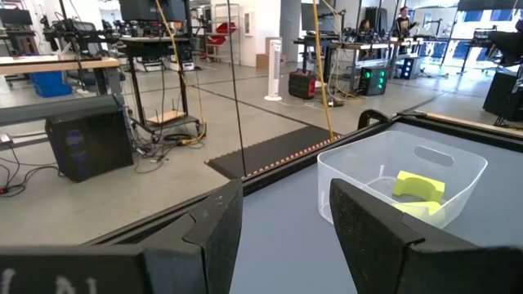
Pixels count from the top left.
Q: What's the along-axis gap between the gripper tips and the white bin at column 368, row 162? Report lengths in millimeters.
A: 297 mm
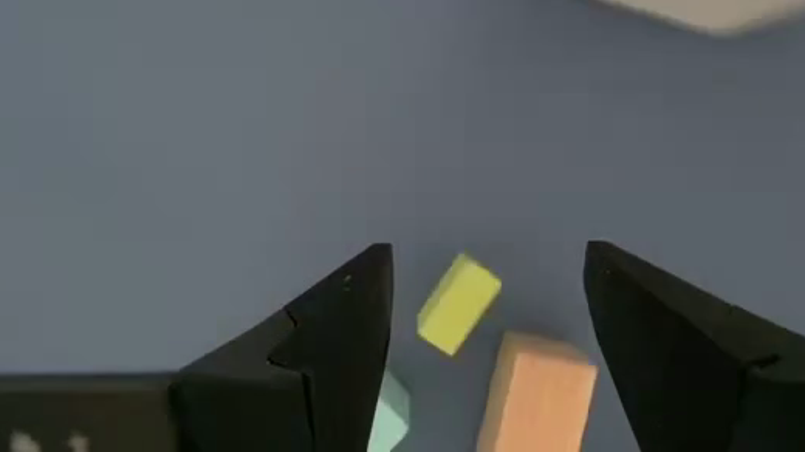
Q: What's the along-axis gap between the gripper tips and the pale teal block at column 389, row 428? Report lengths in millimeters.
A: 35 mm
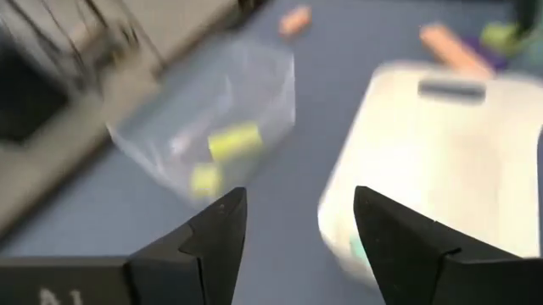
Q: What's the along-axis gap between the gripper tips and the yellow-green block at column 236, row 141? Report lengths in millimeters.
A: 204 mm
